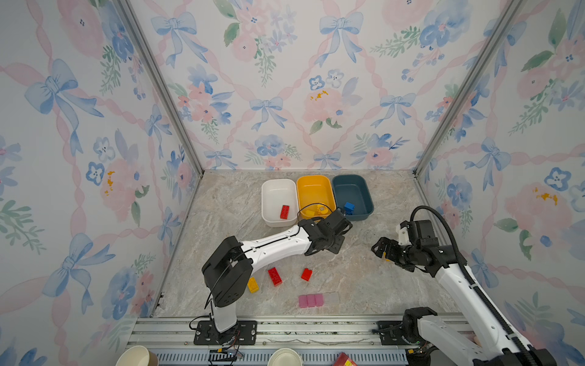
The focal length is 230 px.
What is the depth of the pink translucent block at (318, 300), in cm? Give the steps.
Actual span: about 14.8 cm
Opposite edges: (298, 301), (339, 298)
Span in pixels = sqrt((339 - 298)^2 + (301 - 298)^2) = 41 px
Depth = focal length * actual span / span in pixels = 230 * 14.8 / 41 = 83.0 cm
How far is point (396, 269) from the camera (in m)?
0.90
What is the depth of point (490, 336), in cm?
41.8
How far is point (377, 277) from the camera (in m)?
0.88
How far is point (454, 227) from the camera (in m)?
0.99
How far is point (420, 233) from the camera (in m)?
0.62
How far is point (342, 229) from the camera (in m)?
0.67
